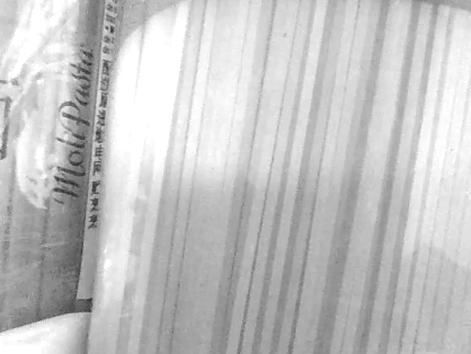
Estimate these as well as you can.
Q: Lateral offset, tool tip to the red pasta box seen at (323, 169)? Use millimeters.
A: 5 mm right
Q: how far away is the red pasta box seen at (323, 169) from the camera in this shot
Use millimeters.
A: about 69 mm
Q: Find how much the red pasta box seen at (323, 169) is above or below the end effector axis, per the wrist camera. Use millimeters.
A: 42 mm up
